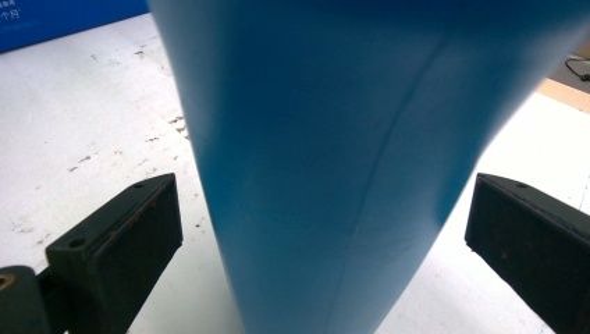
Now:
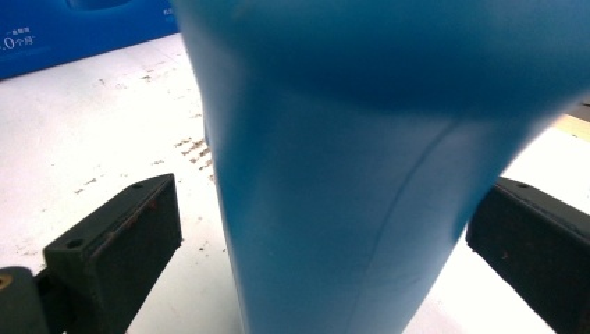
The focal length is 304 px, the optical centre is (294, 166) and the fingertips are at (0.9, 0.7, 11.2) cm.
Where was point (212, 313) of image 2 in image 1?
[208, 288]
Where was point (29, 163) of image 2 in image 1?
[22, 141]
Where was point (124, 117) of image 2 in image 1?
[117, 94]
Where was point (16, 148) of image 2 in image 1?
[8, 125]
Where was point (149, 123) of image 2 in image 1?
[143, 99]
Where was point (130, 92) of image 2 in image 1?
[122, 68]
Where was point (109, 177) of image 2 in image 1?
[103, 154]
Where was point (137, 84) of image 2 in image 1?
[129, 59]
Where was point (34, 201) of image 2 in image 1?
[28, 178]
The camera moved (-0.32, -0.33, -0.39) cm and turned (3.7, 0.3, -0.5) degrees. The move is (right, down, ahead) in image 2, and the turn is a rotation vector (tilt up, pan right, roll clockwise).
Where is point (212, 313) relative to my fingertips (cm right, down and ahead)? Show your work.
Match in image 1: (208, 288)
Lens distortion: small
Without the rotation = (208, 288) rotated by (-3.7, -0.3, 0.5) degrees = (203, 311)
Shift in x = 203 − 212 = -9 px, too small to triangulate
Estimated depth ≈ 15.3 cm
Right of the camera = (x − centre x) × depth / focal length = (212 − 294) × 15.3 / 304 = -4.1 cm
Down from the camera = (y − centre y) × depth / focal length = (313 − 166) × 15.3 / 304 = 7.4 cm
Offset = (right, down, depth) − fingertips = (-4.1, 7.4, 15.3) − (0.9, 0.7, 11.2) = (-5.0, 6.7, 4.1) cm
Is that point where the fingertips would close? no
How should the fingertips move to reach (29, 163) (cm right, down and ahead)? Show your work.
Match in image 1: (22, 141)
Lens distortion: small
Without the rotation = (22, 141) rotated by (-3.7, -0.3, 0.5) degrees = (20, 158)
Shift in x = 20 − 29 = -9 px, too small to triangulate
Estimated depth ≈ 21.7 cm
Right of the camera ≈ -19.1 cm
Down from the camera ≈ -0.2 cm
Offset = (right, down, depth) − fingertips = (-19.1, -0.2, 21.7) − (0.9, 0.7, 11.2) = (-20.0, -0.9, 10.5) cm
Is that point where the fingertips would close? no
